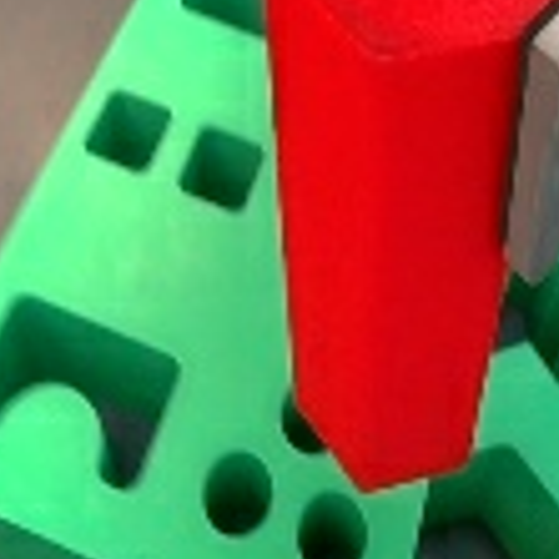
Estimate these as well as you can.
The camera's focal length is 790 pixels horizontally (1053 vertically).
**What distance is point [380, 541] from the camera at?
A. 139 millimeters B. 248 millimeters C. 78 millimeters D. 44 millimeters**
B

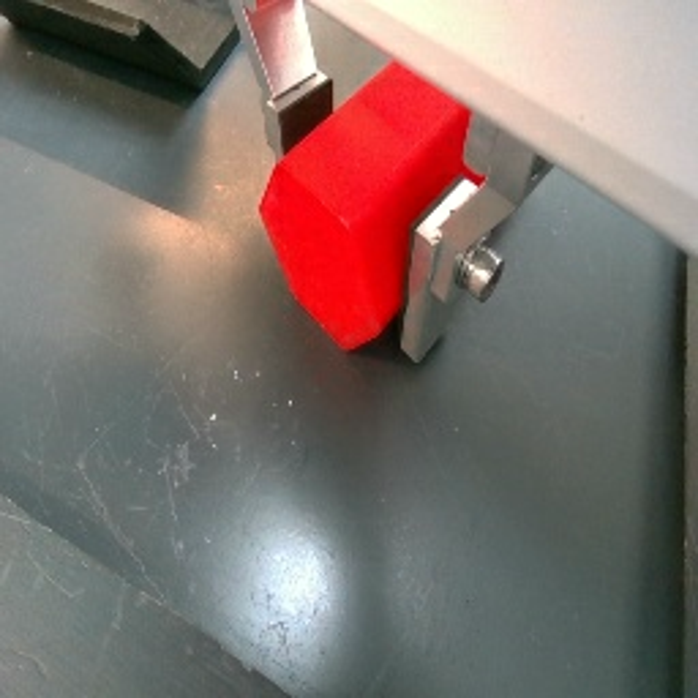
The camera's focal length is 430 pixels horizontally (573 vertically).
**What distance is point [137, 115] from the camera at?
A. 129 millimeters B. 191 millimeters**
B

